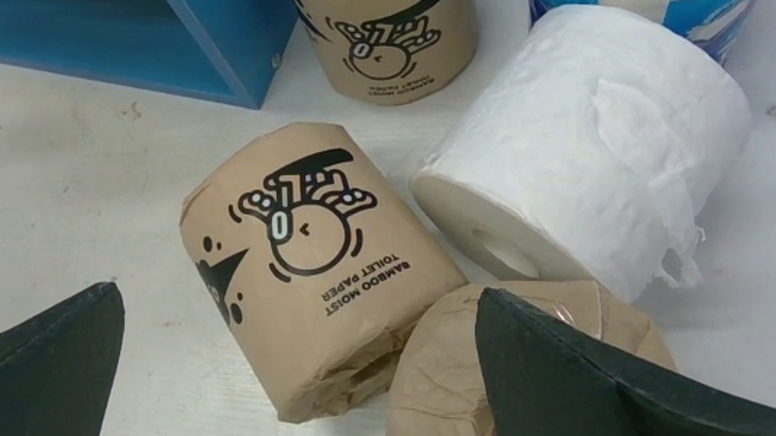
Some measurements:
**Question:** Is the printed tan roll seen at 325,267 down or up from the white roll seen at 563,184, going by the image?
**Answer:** down

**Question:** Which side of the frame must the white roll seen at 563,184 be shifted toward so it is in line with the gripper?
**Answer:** left

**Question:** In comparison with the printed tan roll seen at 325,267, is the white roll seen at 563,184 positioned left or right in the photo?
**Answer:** right

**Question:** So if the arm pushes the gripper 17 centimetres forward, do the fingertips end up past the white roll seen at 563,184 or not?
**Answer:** yep

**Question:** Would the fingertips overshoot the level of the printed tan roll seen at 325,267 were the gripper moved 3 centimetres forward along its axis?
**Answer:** nope

